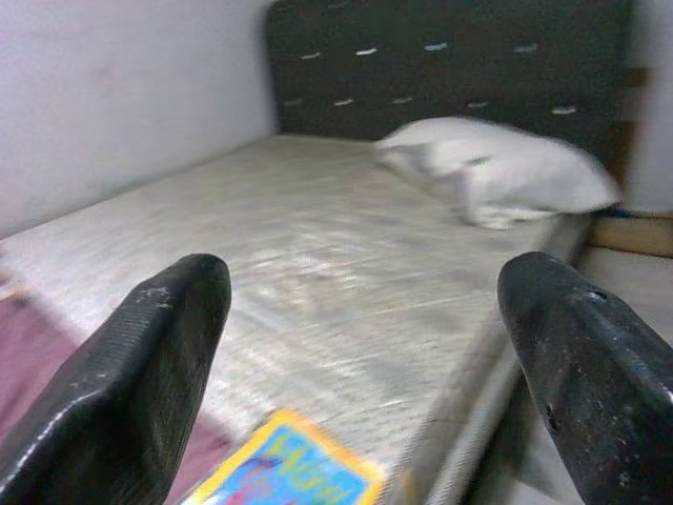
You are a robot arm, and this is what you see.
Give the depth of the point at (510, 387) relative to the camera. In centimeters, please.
69.1 centimeters
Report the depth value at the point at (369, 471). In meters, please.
0.497 meters
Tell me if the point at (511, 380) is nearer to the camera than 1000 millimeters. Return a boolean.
True
